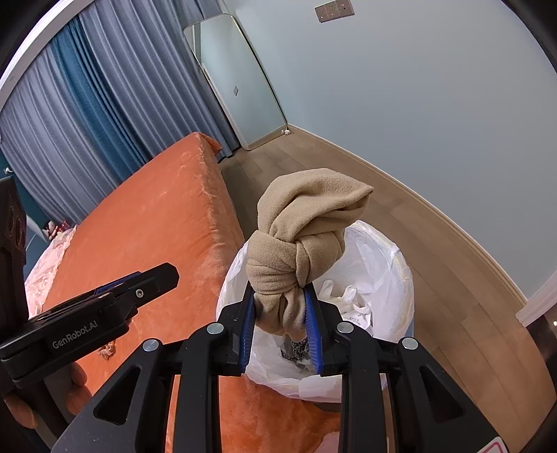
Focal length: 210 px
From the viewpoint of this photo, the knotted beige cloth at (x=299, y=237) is 0.098 meters away.
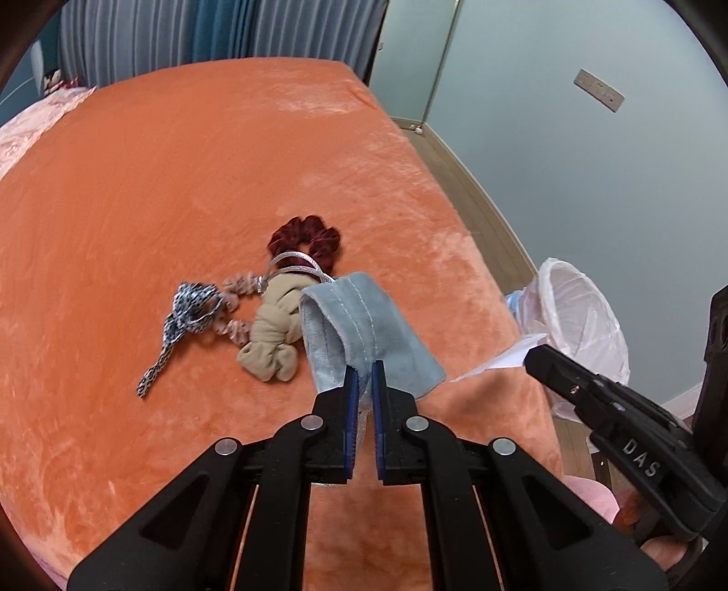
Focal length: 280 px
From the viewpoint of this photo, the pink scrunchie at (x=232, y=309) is 0.248 meters away.
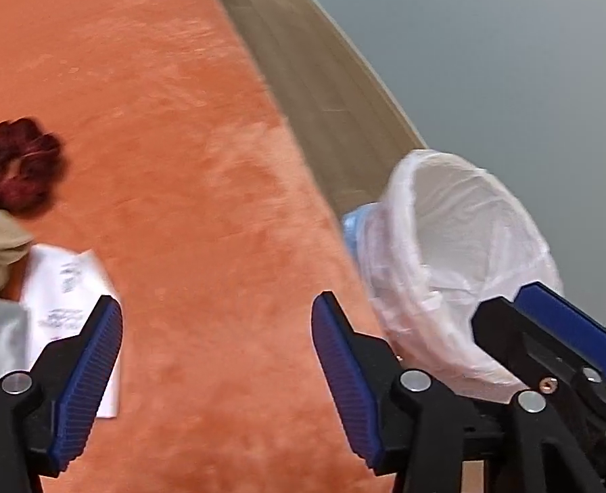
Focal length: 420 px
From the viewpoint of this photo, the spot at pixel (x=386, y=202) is 0.374 meters away.
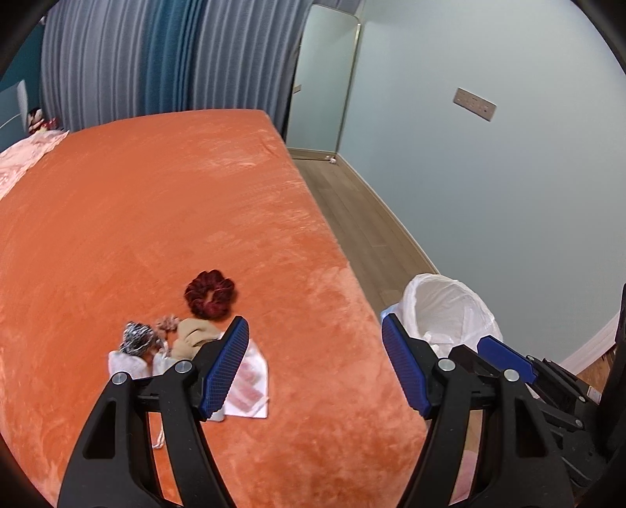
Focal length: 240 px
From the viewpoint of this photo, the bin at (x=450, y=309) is 0.486 meters away.
